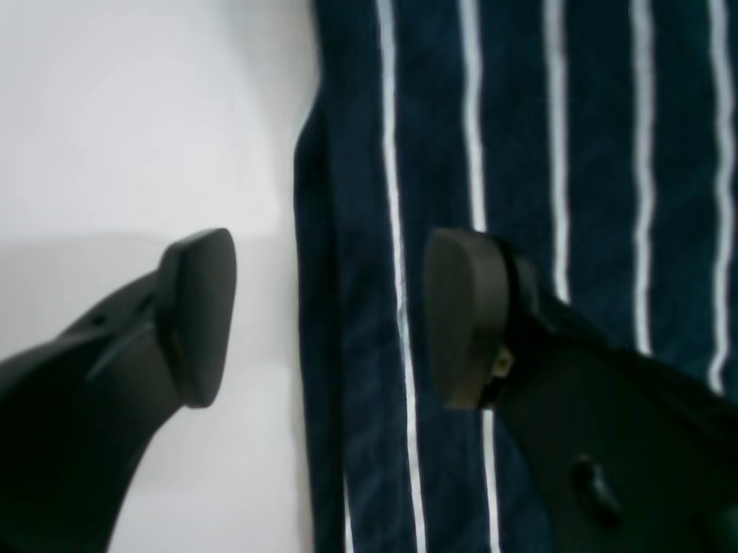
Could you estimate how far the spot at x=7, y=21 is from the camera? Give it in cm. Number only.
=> 11.5
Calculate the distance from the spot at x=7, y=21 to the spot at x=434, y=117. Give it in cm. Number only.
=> 13.0
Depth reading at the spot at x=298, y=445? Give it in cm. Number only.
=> 14.2
